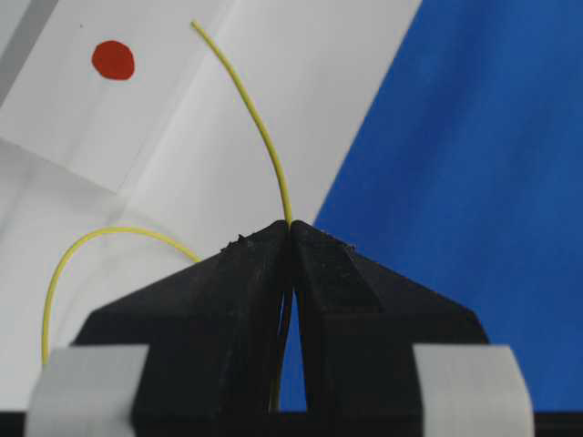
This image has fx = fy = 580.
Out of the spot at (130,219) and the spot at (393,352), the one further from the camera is the spot at (130,219).
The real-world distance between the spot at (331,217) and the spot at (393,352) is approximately 22 centimeters.
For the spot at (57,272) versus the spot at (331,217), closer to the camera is the spot at (57,272).
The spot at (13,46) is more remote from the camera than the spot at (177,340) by 17 centimeters.
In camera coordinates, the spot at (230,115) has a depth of 27 centimeters.
